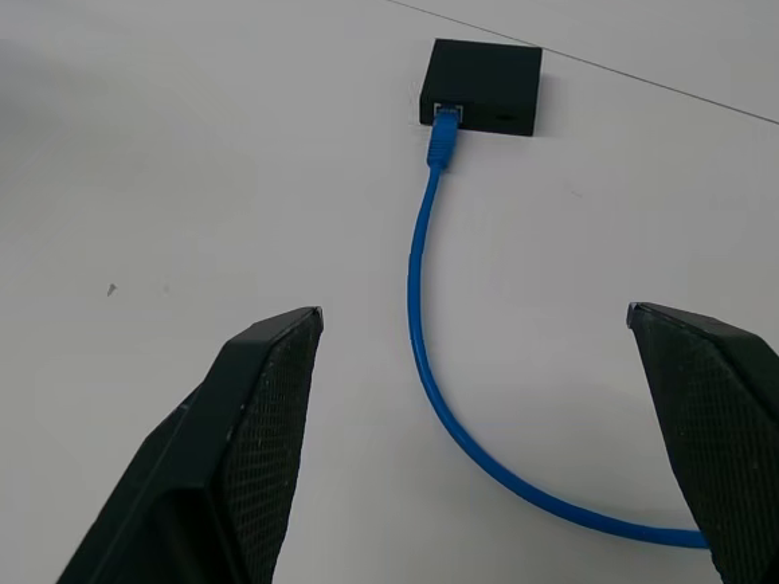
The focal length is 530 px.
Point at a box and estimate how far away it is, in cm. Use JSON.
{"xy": [482, 86], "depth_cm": 26.8}
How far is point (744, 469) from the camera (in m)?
0.067
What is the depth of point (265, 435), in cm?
7.0
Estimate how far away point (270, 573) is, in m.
0.072
